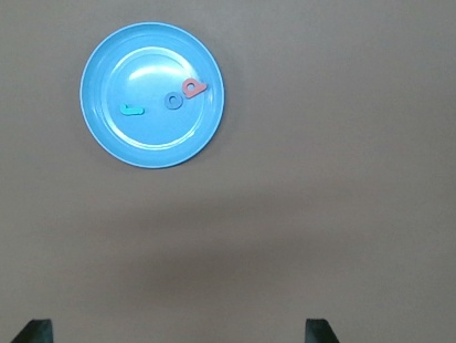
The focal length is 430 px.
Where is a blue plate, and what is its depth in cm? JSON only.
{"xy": [151, 79], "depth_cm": 59.9}
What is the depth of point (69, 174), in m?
0.627
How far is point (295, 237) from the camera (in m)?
0.641
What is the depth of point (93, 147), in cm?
62.1
